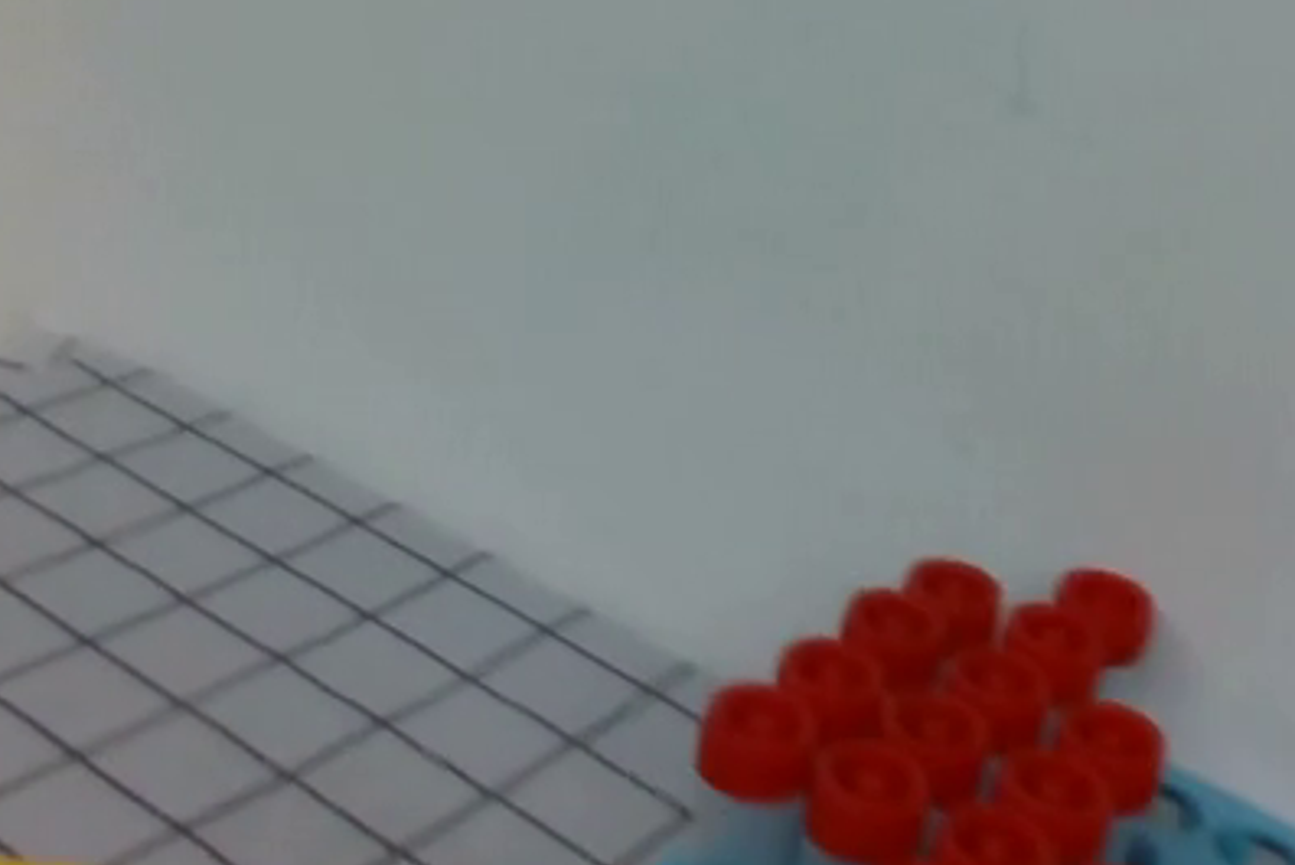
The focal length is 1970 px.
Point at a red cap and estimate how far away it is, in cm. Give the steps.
Pixel: (758, 726)
Edges: (756, 683), (756, 801)
Size in pixels = 801 − 683 = 118 px
Physical size ≈ 3.1 cm
Distance from the camera = focal length × physical size / size in pixels = 1970 × 3.1 / 118 = 51.8 cm
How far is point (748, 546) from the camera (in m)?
0.701
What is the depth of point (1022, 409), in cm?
62.9
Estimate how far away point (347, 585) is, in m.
0.735
